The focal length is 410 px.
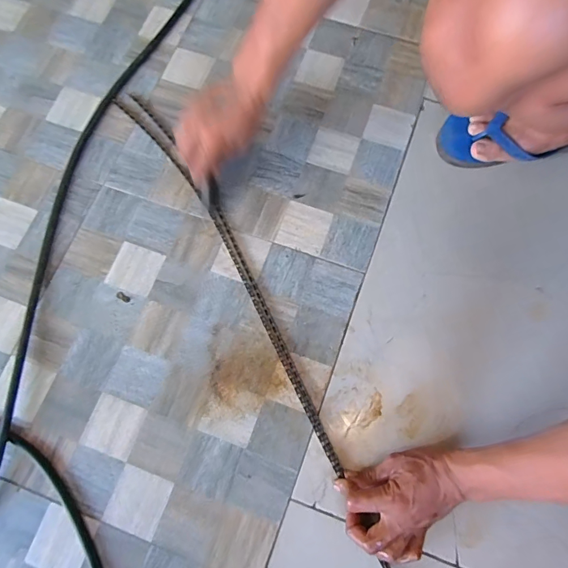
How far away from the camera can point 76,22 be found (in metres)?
0.675

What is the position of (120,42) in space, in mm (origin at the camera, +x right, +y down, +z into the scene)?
(-265, -390, 666)

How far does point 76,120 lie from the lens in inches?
24.61

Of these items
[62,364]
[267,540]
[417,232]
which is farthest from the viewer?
[417,232]

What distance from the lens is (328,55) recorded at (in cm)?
64.5

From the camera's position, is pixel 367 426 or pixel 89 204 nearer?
pixel 367 426

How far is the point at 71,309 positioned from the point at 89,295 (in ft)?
0.093

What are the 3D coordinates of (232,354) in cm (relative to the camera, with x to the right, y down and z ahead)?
(-6.7, 9.2, 52.1)

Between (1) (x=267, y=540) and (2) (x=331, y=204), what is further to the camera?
(2) (x=331, y=204)

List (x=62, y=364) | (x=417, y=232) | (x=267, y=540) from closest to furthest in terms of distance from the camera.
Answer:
(x=267, y=540)
(x=62, y=364)
(x=417, y=232)

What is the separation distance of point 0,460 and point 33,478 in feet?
0.147

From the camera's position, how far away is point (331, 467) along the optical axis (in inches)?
18.87

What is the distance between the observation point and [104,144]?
24.01 inches

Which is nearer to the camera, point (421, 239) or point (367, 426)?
point (367, 426)

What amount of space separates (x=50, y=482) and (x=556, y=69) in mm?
622

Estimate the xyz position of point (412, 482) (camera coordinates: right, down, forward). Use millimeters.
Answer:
(136, 210, 424)

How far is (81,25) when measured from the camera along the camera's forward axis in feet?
2.208

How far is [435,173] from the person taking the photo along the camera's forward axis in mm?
594

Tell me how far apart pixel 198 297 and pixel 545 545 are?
0.511 m

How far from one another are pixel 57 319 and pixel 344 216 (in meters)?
0.413

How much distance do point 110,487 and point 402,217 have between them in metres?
0.512

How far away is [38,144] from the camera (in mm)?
611

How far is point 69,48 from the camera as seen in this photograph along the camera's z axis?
2.172 ft
